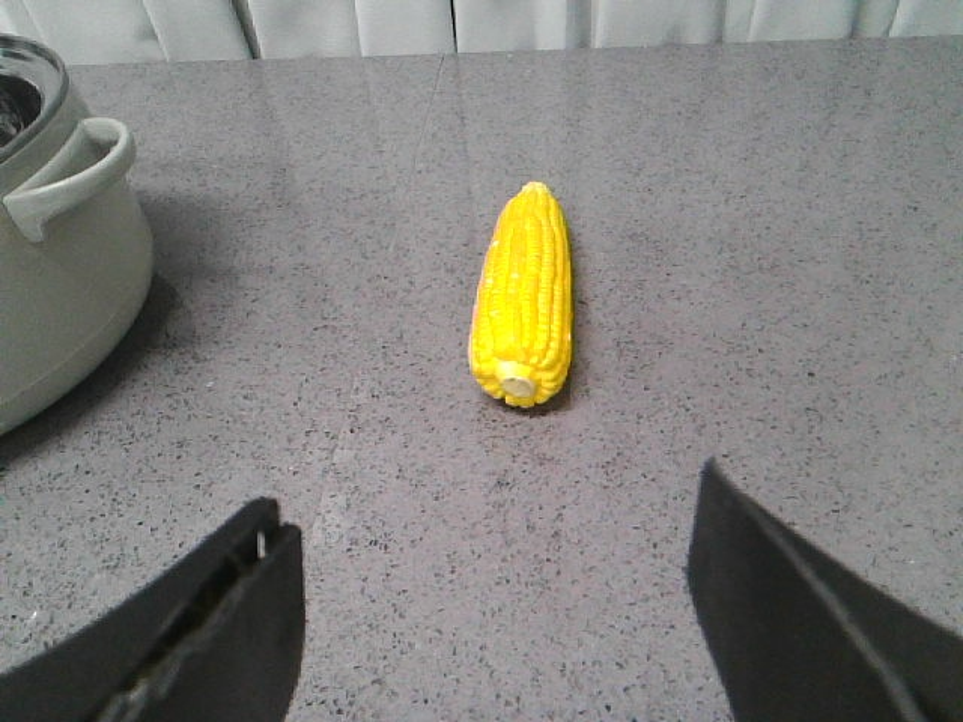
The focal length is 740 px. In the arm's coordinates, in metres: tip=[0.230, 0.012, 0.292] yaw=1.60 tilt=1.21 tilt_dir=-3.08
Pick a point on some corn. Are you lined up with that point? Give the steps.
Corn: pixel (524, 292)
Where the gripper would land if lowered straight down: below the image
Error right in the image ≈ 0.008 m
Error up in the image ≈ 0.231 m
Image right, in the arm's axes = (cos(yaw), sin(yaw)) = (cos(1.60), sin(1.60)) = (-0.029, 1.000)
Image up, in the arm's axes = (-sin(yaw), cos(yaw)) = (-1.000, -0.029)
Move = error right × image right + error up × image up = 0.008 × (-0.029, 1.000) + 0.231 × (-1.000, -0.029) = (-0.231, 0.001) m
Target = tip + move = (0.230, 0.012) + (-0.231, 0.001) = (-0.001, 0.013) m
Length of the move = √((-0.231)² + 0.001²) = 0.231 m
Lined up (within 0.02 m)? 0.231 ≥ 0.02, so no
